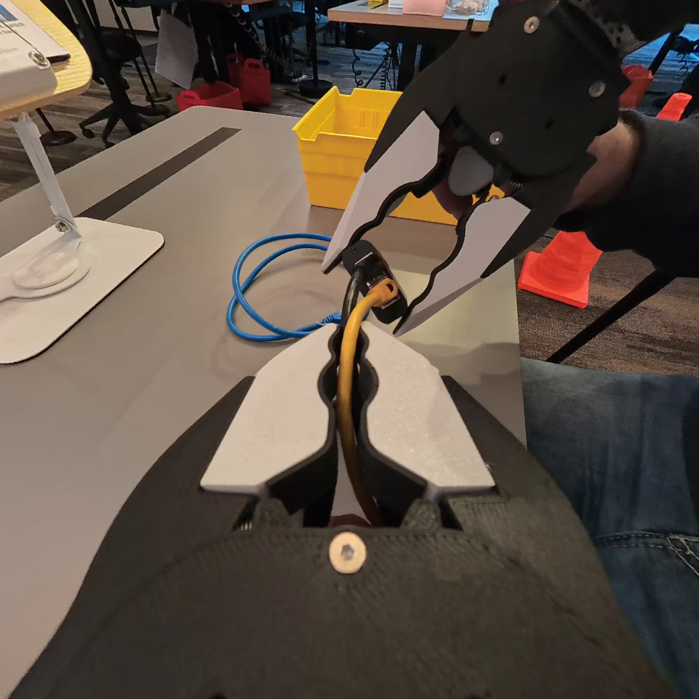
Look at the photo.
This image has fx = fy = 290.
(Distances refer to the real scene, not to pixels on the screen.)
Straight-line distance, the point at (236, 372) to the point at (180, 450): 22 centimetres.
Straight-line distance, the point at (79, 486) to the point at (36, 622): 8 centimetres.
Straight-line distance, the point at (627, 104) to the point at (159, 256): 479 centimetres.
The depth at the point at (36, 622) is 17 centimetres.
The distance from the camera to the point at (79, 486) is 22 centimetres.
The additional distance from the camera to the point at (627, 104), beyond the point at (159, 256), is 267 centimetres.
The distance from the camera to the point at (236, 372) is 28 centimetres.
